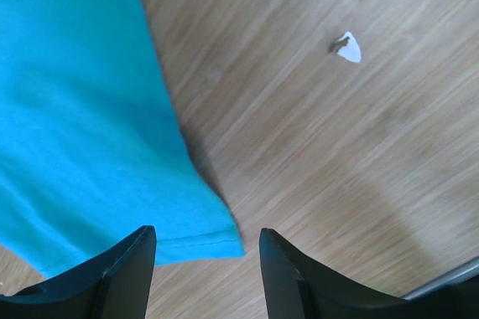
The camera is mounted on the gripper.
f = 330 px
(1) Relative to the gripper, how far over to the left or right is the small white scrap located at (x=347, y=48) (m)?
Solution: It comes to 0.060 m right.
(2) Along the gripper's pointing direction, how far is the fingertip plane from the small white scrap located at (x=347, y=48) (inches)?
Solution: I'd say 2.1 in.
